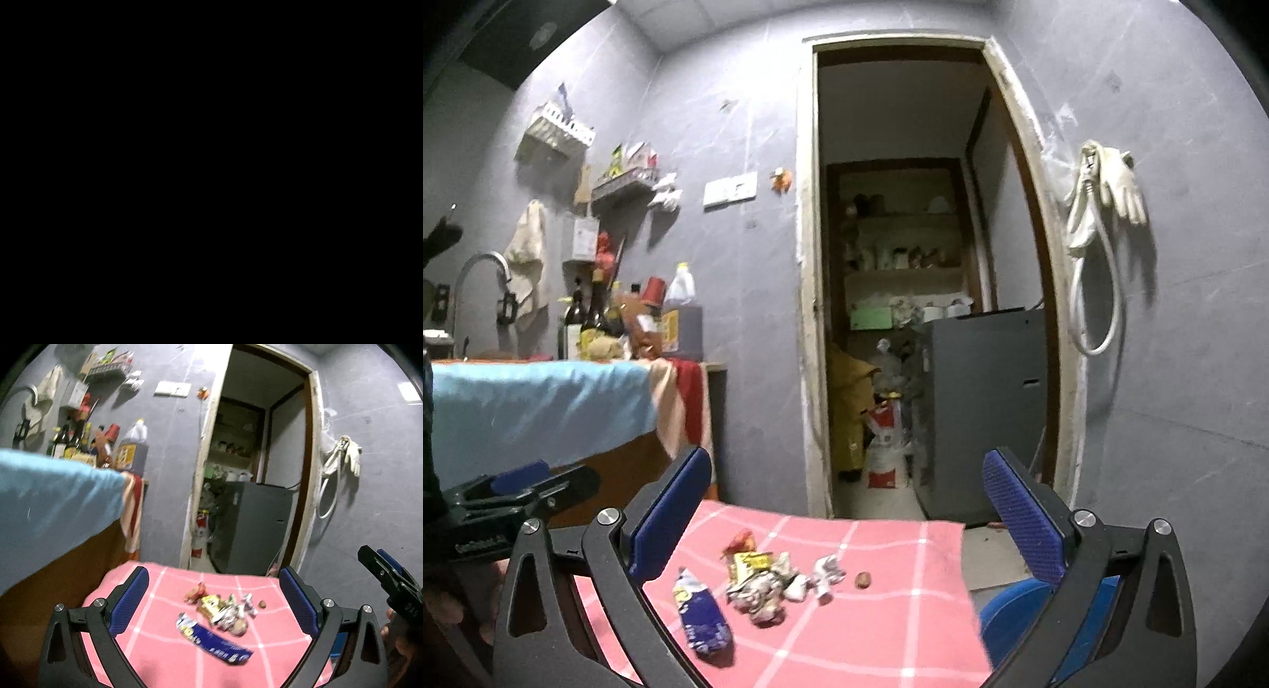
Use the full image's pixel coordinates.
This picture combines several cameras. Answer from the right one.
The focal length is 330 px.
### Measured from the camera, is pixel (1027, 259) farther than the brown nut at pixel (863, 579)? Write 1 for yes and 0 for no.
1

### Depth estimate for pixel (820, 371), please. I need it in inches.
It's roughly 32.8 inches from the lens.

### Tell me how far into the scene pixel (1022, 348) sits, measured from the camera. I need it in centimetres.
It's roughly 109.2 centimetres from the lens.

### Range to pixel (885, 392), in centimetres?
I'd estimate 180.0 centimetres.

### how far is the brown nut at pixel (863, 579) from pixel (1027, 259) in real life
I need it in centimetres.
I get 143.1 centimetres.

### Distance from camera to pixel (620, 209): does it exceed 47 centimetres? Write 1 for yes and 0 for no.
1

